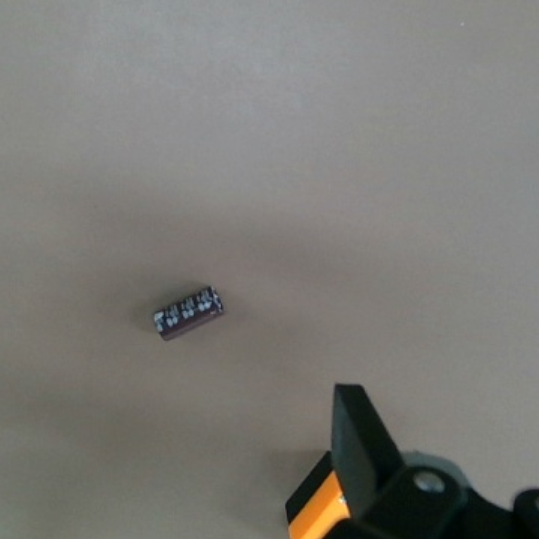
remaining end effector advance to the small dark block? Tell me briefly. Answer: About 37.0 cm.
